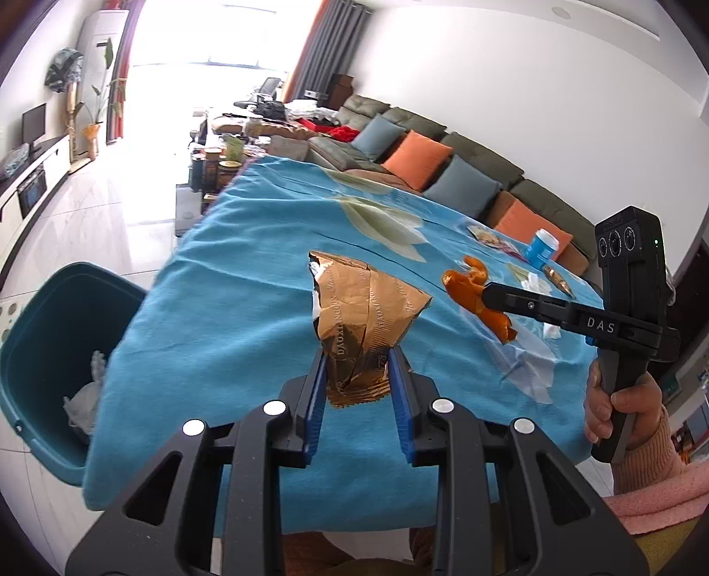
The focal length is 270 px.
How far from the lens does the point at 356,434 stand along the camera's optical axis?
136mm

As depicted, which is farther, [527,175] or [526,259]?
[527,175]

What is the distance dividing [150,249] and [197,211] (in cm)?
60.1

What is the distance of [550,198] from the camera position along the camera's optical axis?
132.0 cm

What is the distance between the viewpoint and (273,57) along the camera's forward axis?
323.5 centimetres

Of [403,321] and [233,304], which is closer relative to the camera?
[403,321]

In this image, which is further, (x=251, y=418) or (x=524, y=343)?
(x=524, y=343)

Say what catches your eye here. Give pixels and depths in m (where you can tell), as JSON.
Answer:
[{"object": "blue cup", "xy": [543, 243], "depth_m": 0.465}, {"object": "blue tablecloth", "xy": [248, 274], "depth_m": 0.200}, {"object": "crumpled copper foil wrapper", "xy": [365, 319], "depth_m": 0.126}, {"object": "teal bin", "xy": [48, 345]}]

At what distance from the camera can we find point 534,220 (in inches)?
49.50

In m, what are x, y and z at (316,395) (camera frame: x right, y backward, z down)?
(-0.015, -0.089, 0.039)

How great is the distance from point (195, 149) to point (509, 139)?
2028mm

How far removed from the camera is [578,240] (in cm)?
117.6

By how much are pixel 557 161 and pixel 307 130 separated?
2087 millimetres

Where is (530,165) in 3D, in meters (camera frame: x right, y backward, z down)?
(1.197, -1.483, -0.825)

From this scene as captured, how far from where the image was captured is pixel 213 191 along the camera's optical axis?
0.930m

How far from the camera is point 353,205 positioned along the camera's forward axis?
0.327 metres

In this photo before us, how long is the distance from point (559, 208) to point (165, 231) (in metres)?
2.327

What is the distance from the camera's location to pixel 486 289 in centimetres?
19.0
